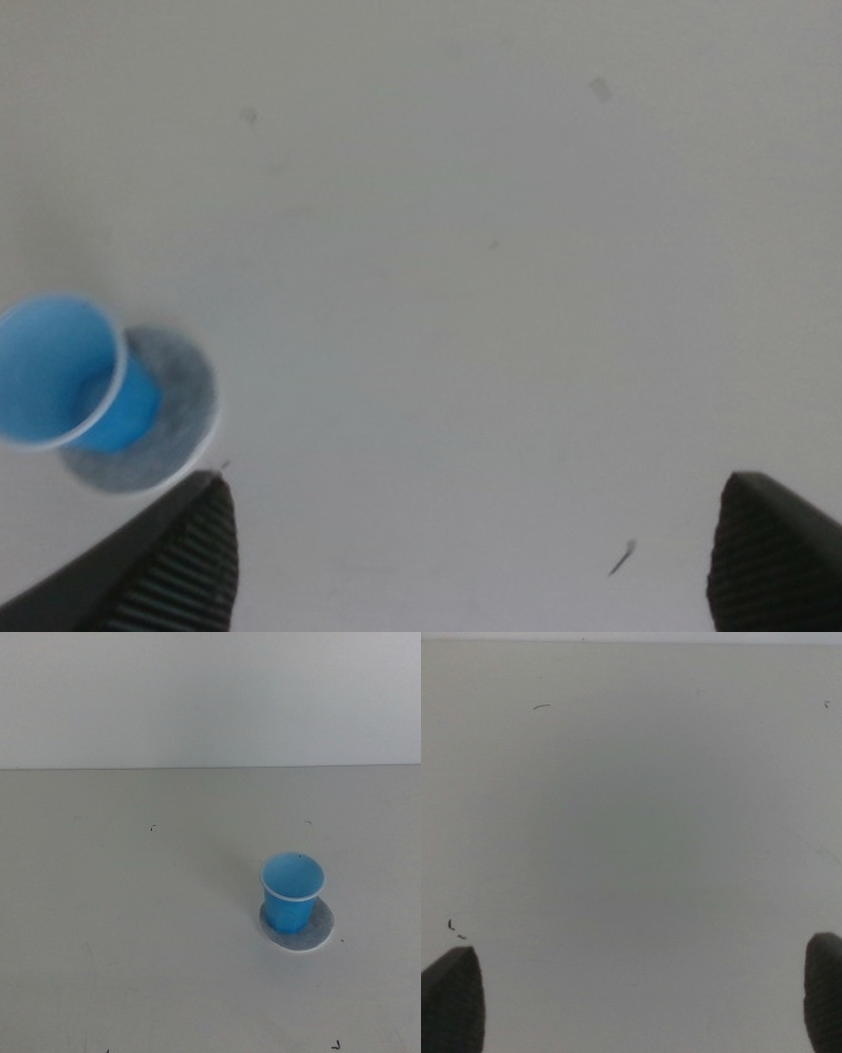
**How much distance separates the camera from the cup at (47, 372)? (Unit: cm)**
40.8

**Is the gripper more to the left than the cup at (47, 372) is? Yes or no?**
No

